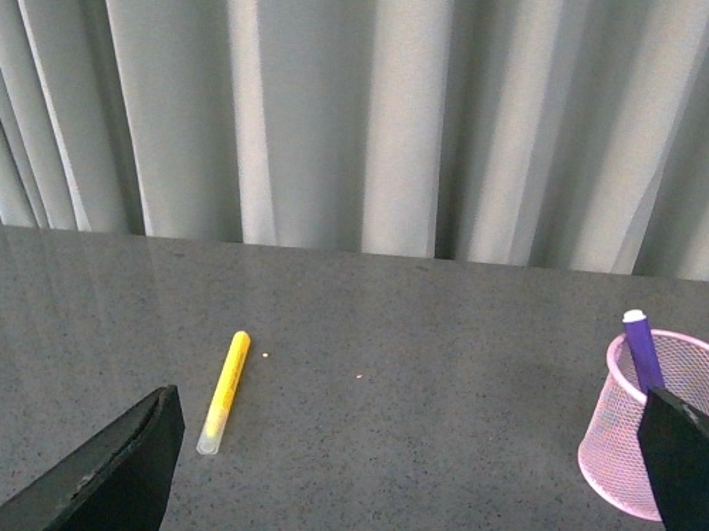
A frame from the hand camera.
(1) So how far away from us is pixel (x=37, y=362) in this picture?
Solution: 482 mm
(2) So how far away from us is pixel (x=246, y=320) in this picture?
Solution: 551 mm
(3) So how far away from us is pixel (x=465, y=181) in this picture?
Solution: 657 mm
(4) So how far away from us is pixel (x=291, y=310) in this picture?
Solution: 570 mm
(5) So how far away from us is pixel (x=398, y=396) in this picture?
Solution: 465 mm
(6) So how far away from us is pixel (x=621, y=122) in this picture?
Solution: 596 mm
